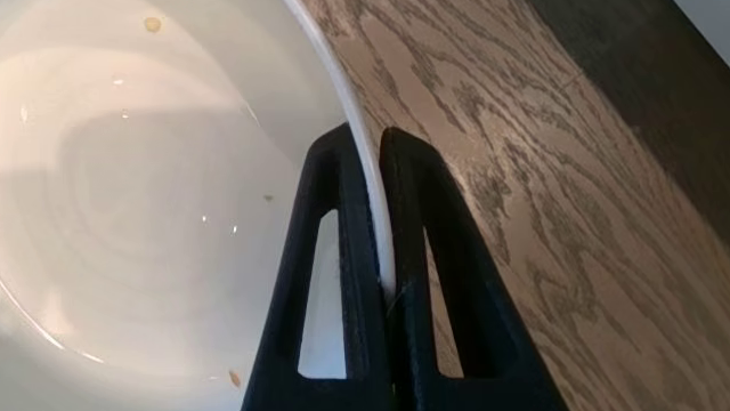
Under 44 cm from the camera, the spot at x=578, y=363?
no
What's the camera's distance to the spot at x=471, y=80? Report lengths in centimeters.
63.6
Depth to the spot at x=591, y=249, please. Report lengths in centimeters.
64.1
